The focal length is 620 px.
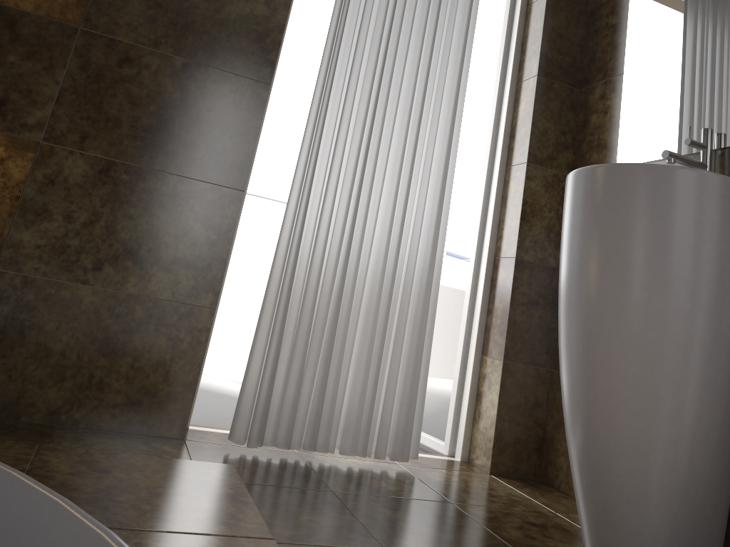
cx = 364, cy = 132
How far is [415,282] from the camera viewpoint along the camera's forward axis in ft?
6.69

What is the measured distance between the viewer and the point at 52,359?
164 centimetres

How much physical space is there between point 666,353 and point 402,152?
0.98 metres

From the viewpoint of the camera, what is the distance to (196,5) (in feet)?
6.45

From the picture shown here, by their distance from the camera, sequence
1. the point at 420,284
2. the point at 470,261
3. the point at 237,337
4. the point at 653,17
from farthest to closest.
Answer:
the point at 237,337, the point at 470,261, the point at 653,17, the point at 420,284

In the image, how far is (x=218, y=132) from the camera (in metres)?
1.91

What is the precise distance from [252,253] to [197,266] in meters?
2.55

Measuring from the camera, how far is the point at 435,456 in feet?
6.99

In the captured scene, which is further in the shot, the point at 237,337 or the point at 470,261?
the point at 237,337

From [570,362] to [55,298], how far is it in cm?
136

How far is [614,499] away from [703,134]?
3.30 feet

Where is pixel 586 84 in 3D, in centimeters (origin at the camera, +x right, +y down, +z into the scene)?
(87, -19, 243)

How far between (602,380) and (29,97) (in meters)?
1.67

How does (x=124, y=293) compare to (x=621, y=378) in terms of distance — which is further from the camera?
(x=124, y=293)

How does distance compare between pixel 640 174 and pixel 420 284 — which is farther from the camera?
pixel 420 284

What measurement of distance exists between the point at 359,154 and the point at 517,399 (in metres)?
1.01

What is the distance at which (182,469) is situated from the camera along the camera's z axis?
41.3 inches

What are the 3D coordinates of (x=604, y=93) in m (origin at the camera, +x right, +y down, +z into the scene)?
(0.90, -0.14, 2.32)

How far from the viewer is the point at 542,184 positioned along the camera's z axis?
2.32m

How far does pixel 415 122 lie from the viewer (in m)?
2.12

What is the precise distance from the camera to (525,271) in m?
2.22

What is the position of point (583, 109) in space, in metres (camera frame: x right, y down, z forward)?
(0.85, -0.09, 2.41)

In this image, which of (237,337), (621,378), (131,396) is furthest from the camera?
(237,337)
